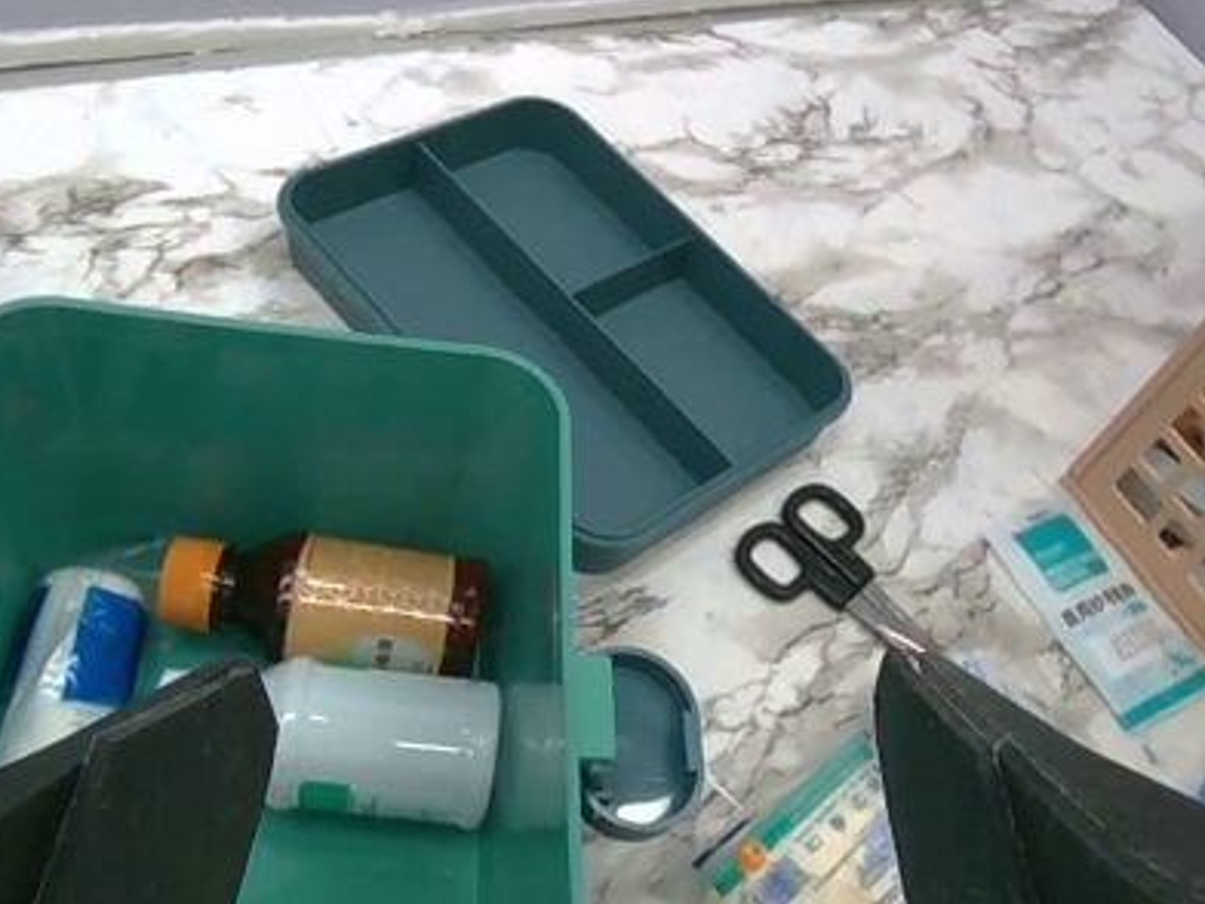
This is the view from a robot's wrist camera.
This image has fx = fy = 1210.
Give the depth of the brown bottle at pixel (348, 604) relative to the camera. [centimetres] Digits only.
37.0
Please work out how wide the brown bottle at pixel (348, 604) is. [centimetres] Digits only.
3.8
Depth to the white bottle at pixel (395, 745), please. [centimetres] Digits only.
34.9
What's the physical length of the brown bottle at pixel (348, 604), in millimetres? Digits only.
97
